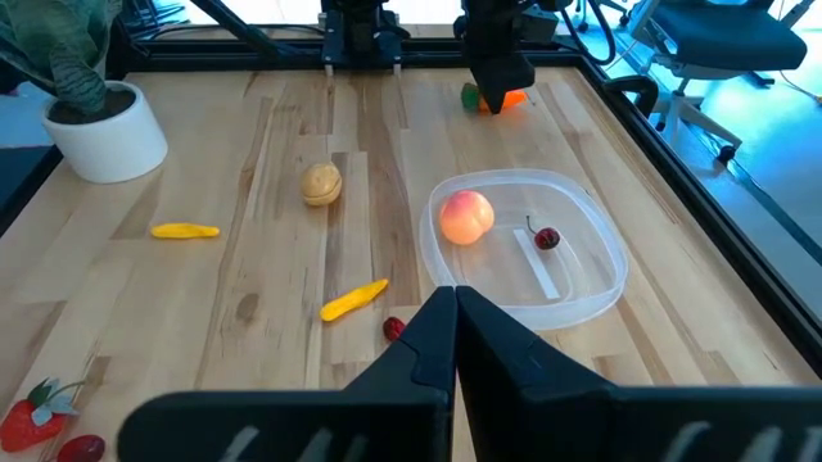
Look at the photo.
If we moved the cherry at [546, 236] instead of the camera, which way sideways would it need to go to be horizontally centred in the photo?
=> left
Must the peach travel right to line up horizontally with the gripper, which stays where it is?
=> no
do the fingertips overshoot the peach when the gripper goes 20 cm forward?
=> no
